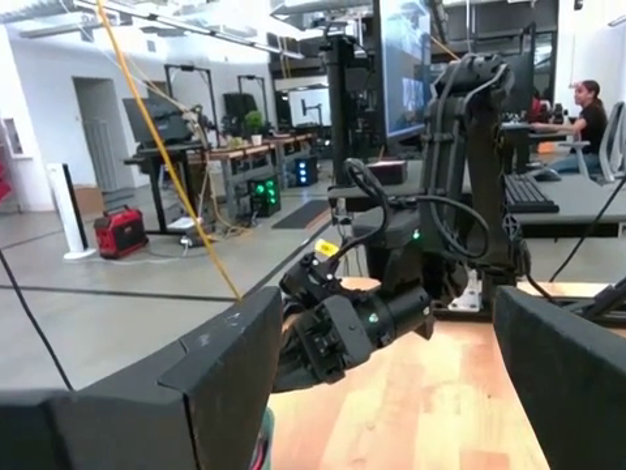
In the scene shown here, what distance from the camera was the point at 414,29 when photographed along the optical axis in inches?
49.10

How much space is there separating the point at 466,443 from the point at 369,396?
13.3 centimetres

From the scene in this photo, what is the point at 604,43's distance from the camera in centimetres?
435.8

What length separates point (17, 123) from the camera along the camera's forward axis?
18.550 ft

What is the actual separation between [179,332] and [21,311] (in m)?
1.35

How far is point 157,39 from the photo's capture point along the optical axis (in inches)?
209.62

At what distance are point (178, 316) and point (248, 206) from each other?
7.765 feet

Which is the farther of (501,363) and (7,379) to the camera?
(7,379)

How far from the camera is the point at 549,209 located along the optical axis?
3.328 ft

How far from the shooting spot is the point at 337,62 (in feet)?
3.64

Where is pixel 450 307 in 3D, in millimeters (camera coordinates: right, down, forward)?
(229, 120, 684)

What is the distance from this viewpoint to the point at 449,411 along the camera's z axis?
18.92 inches

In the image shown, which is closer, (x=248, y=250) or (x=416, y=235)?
(x=416, y=235)

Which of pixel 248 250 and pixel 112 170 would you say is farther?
pixel 112 170

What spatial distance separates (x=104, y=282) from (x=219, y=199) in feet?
5.70

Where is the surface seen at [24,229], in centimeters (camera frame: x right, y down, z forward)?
(-348.4, -7.0, 538.7)

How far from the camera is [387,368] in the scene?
0.58 meters

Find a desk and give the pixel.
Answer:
(536, 132)
